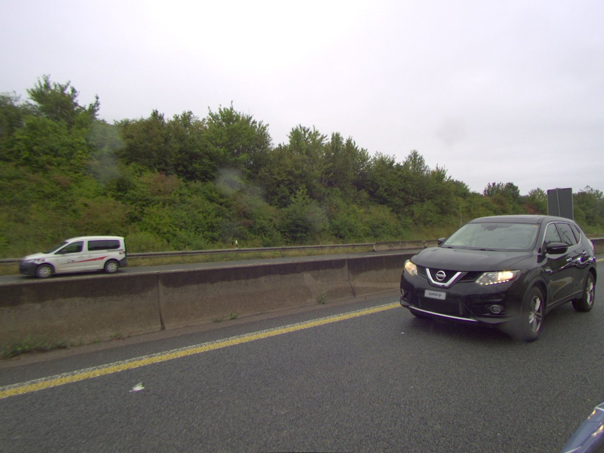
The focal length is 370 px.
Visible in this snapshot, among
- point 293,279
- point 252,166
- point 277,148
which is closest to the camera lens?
point 293,279

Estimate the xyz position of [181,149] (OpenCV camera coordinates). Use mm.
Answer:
(-10531, -6465, 32871)

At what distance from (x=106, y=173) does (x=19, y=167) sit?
5970mm

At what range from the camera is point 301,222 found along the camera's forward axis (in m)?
34.3

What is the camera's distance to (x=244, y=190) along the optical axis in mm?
36387

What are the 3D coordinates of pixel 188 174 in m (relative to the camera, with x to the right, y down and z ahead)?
(-9.93, -4.36, 33.03)

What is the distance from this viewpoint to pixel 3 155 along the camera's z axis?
90.8 ft

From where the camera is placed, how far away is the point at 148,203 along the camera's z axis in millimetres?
28221

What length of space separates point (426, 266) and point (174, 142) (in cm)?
3102

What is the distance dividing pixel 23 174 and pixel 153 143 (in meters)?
9.34

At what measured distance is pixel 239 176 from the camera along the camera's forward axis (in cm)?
3652

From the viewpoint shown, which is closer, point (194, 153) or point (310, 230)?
point (194, 153)

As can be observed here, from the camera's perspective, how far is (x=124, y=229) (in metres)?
25.4

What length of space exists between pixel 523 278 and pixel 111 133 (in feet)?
109

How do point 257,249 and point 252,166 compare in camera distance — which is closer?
point 257,249

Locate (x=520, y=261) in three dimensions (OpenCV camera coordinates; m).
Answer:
(2.82, 0.43, 4.79)

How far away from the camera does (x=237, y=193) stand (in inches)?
1305

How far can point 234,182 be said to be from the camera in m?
37.7

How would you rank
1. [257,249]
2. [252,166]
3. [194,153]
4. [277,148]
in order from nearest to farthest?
[257,249]
[194,153]
[252,166]
[277,148]

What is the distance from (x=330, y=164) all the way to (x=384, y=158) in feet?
43.0

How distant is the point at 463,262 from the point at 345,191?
42275mm

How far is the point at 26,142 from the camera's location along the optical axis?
2816 cm

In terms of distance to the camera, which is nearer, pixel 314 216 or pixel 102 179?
pixel 102 179
